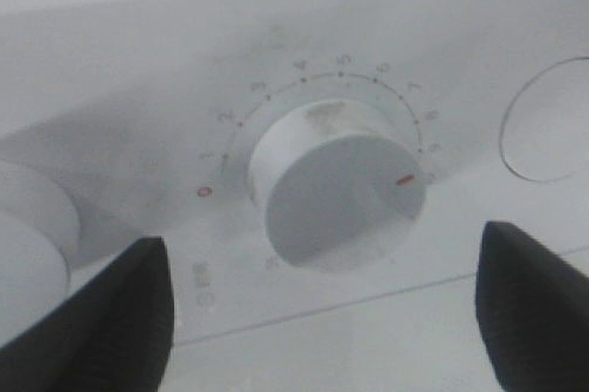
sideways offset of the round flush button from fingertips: Right by 6.4 cm
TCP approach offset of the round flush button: 3.7 cm
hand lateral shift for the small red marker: Right by 2.1 cm
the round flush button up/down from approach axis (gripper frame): Up by 1.8 cm
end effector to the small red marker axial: 1.2 cm
